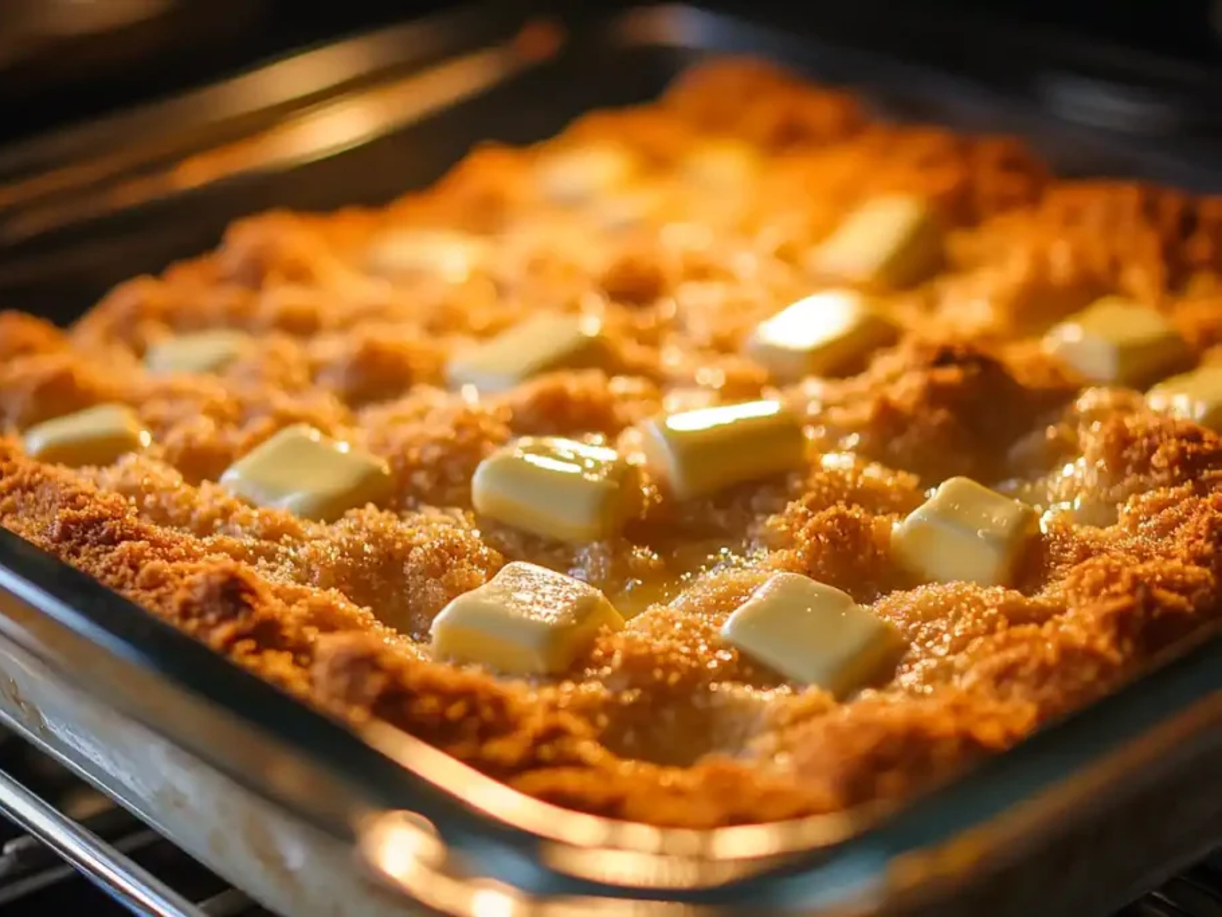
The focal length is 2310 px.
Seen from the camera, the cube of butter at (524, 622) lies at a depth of 13.5 in.
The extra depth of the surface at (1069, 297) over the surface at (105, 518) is 3.1 in.
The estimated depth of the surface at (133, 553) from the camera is 14.1 in.
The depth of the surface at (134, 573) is 14.0 in.
